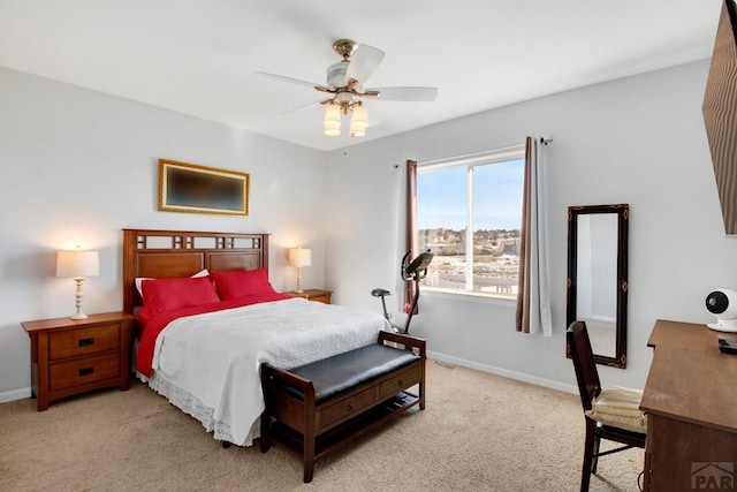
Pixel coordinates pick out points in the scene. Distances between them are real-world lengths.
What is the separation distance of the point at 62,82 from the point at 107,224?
4.35 feet

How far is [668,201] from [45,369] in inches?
203

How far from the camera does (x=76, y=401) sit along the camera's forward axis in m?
3.10

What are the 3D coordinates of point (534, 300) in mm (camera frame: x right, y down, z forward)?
(1571, 511, 3426)

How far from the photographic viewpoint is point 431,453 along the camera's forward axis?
2387 mm

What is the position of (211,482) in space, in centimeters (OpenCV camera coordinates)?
(-90, 136, 209)

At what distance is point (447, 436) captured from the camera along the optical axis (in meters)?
2.60

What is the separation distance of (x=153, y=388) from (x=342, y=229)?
10.0 ft

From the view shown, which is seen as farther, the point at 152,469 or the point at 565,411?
the point at 565,411

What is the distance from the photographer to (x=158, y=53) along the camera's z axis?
277 cm

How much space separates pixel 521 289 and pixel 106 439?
3.59 m

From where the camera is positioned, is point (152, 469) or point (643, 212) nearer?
point (152, 469)

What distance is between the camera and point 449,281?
4406mm

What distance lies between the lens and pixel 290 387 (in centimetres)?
226

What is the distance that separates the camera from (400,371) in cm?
281

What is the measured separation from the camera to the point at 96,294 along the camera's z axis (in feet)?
11.6

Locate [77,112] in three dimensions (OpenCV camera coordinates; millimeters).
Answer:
(-2727, -1253, 3402)

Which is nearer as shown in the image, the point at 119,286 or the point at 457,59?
the point at 457,59

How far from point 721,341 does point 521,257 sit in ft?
5.37

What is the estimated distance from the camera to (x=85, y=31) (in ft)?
8.20

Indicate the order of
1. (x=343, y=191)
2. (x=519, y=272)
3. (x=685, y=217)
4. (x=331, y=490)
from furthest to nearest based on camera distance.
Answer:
1. (x=343, y=191)
2. (x=519, y=272)
3. (x=685, y=217)
4. (x=331, y=490)

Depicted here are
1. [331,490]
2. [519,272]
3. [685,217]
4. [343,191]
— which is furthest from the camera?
[343,191]

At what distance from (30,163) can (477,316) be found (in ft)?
14.7
